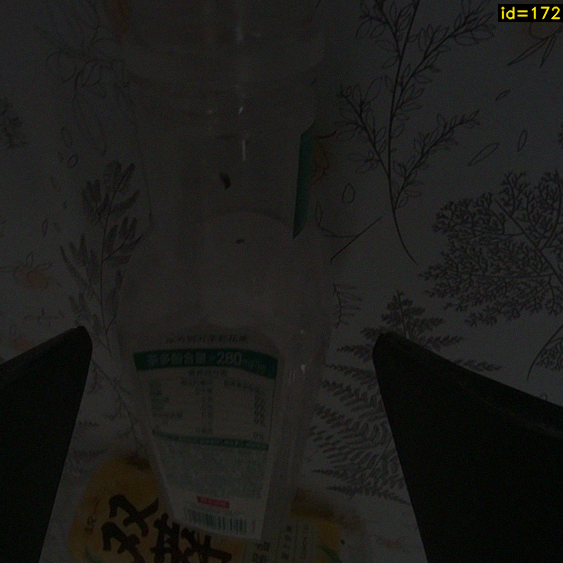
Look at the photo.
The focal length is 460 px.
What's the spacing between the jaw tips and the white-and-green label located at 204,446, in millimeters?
From the end effector fingertips to the white-and-green label located at 204,446 it is 35 millimeters.

